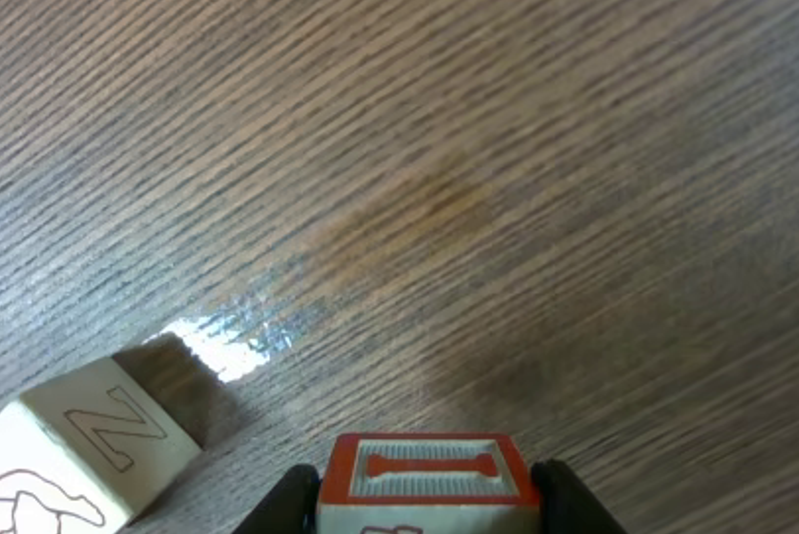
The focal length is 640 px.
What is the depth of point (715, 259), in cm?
13.0
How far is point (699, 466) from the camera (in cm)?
13.5
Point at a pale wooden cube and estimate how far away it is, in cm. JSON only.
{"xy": [81, 450], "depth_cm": 11.5}
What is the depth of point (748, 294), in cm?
13.0
